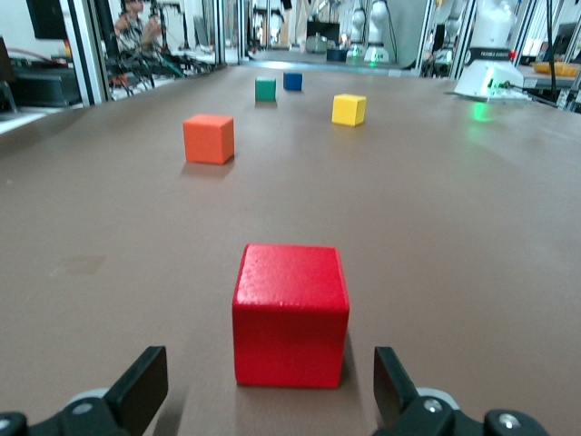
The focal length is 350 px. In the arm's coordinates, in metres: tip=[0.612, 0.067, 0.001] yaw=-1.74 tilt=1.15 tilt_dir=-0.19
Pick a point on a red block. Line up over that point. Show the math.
Red block: pixel (290, 312)
Spot straight below the gripper: (271, 354)
Error right in the picture ≈ 0.008 m
Error up in the picture ≈ -0.006 m (measured parallel to the ground, though from here the point appears above the landing spot)
Picture right, in the arm's axes = (cos(yaw), sin(yaw)) = (cos(-1.74), sin(-1.74)) = (-0.168, -0.986)
Picture up, in the arm's axes = (-sin(yaw), cos(yaw)) = (0.986, -0.168)
Move = error right * picture right + error up * picture up = 0.008 * (-0.168, -0.986) + (-0.006) * (0.986, -0.168) = (-0.007, -0.007) m
New position = tip + move = (0.612, 0.067) + (-0.007, -0.007) = (0.605, 0.060) m
Length of the move = sqrt((-0.007)^2 + (-0.007)^2) = 0.010 m
Lined up before moving (within 0.02 m)? 0.010 < 0.02, so yes
